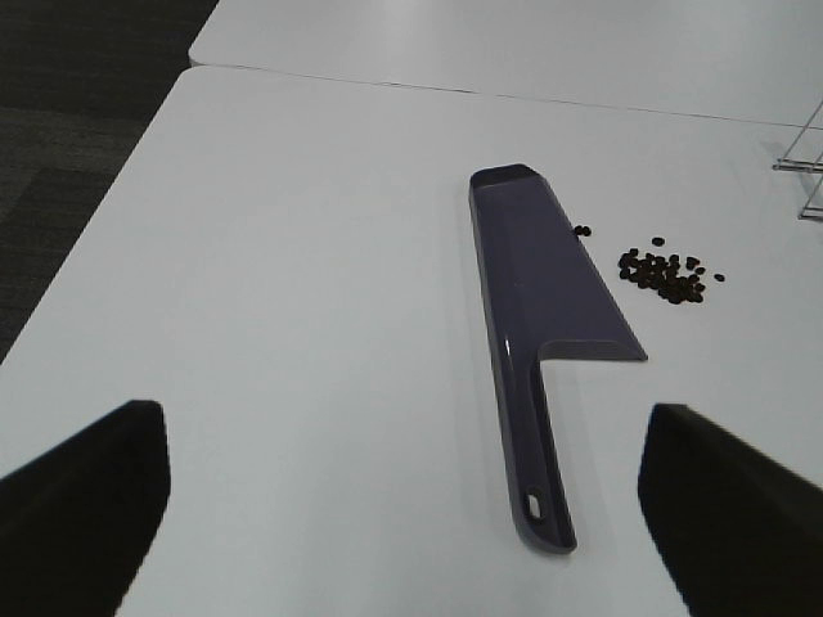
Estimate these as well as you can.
Prompt: What's the length of the vector from the dustpan near column 534, row 309 to the beans near column 664, row 273 (inches)? Format: JSON
Response: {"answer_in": 4.6}

Prompt: What's the depth of the dustpan near column 534, row 309 in this frame (inches)? Format: JSON
Response: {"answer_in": 17.8}

Prompt: Next: overall length of the beans near column 664, row 273. Give it in inches. Format: JSON
Response: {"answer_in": 2.5}

Prompt: Estimate the distance from the camera to the beans near column 664, row 273. Give it in inches. Format: JSON
Response: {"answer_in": 19.3}

